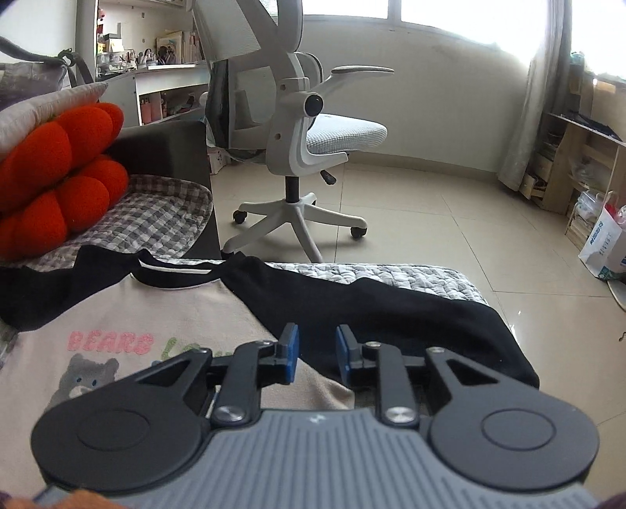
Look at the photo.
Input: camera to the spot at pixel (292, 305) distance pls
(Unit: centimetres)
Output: 28.9 cm
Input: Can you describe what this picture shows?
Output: A two-fingered gripper is held over a long-sleeved top spread out on a quilted surface, in a bright room with furniture in the background.
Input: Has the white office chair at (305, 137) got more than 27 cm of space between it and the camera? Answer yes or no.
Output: Yes
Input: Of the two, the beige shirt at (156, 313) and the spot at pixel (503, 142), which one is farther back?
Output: The spot at pixel (503, 142)
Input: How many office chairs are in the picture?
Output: There is one office chair.
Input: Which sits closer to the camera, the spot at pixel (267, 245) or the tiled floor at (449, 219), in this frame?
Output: The spot at pixel (267, 245)
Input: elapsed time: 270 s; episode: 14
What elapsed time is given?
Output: The elapsed time given is 270 s.
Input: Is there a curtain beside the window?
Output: Yes, a curtain hangs beside the window.
